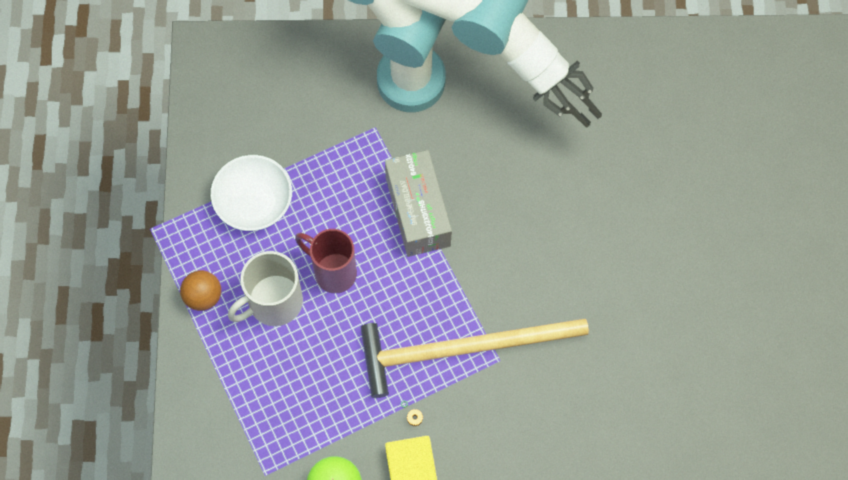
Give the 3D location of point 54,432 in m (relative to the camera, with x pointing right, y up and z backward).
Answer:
(-0.777, -0.405, -2.959)

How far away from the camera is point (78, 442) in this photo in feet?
9.687

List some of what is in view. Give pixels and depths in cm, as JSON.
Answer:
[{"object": "mug", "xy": [331, 255], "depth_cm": 217.4}, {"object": "bowl", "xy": [251, 192], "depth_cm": 220.7}]

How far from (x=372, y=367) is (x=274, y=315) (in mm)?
165

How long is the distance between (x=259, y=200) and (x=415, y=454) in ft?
1.558

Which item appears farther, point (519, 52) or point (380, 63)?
point (380, 63)

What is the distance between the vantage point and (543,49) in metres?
2.046

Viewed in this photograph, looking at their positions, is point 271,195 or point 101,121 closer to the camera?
point 271,195

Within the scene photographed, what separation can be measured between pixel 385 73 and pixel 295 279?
0.373 m

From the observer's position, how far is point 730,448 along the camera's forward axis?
6.837 feet

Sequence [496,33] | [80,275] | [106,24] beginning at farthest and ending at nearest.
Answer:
1. [106,24]
2. [80,275]
3. [496,33]

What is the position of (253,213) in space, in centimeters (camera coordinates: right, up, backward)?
(-26.6, 4.1, -219.6)

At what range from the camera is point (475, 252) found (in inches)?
85.94

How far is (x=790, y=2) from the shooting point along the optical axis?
3324mm

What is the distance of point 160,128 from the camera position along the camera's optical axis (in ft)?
10.486

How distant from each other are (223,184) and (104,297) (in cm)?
97.1

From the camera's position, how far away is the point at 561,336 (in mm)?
2118

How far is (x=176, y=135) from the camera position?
224.4 centimetres
